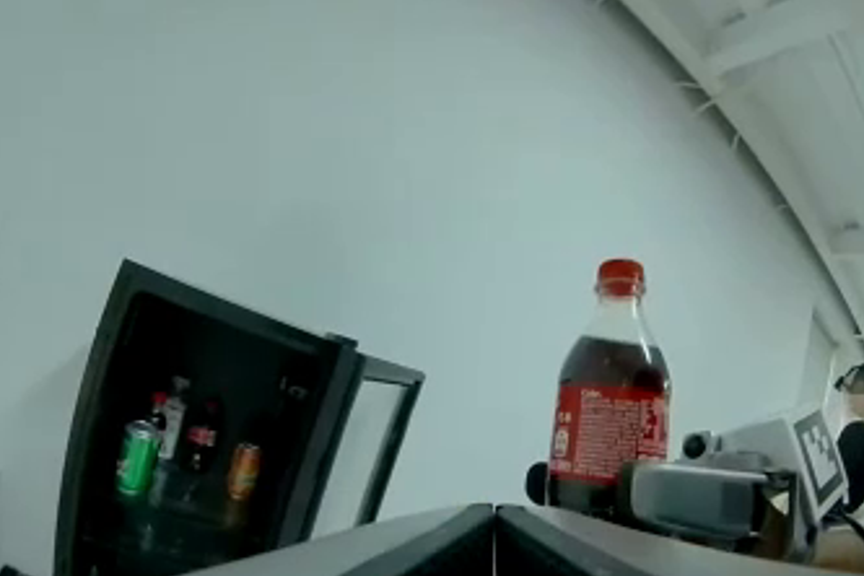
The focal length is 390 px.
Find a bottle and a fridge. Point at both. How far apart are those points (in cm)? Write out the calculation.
Bottle: pixel (611, 400), depth ≈ 17.7 cm
Fridge: pixel (180, 465), depth ≈ 67.6 cm
Difference in the image plane ≈ 74.2 cm
Depth difference = 67.6 - 17.7 = 49.9 cm
Total distance = √(difference in the image plane² + depth difference²) = √(74.2² + 49.9²) = 89.4 cm
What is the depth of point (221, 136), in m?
0.790
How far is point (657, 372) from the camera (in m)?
0.179
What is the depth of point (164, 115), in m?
0.707
